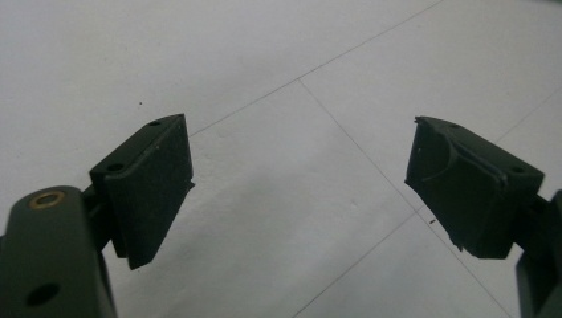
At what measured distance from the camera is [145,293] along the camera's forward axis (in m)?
0.107

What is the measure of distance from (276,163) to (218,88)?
5.2 centimetres

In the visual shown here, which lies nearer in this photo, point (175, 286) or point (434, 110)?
point (175, 286)

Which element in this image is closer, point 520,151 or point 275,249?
point 275,249

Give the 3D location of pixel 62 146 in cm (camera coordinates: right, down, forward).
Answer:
(-9.8, -0.5, 12.9)

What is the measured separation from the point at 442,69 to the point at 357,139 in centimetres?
7.6

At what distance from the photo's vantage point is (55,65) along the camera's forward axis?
148 mm

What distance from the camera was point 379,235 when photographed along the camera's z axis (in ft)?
0.406

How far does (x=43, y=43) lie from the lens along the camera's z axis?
6.06 inches

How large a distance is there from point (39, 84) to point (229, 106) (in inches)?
3.78

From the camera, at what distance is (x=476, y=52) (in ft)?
0.581

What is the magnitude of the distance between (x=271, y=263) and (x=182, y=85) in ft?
0.325

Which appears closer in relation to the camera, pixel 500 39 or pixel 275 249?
pixel 275 249

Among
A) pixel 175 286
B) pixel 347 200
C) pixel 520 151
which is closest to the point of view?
pixel 175 286

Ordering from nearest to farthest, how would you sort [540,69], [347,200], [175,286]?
[175,286] → [347,200] → [540,69]

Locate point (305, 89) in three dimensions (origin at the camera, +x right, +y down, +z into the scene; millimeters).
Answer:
(14, -37, 155)

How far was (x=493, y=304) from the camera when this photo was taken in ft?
0.377

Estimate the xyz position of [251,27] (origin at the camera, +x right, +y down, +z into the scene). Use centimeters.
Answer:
(-1.7, -7.9, 17.2)

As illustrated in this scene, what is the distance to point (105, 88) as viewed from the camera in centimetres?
14.5

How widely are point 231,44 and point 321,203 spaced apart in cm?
10.4

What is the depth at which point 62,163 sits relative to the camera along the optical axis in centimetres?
12.6

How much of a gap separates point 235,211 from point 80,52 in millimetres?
123

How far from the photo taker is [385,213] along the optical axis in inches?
5.04
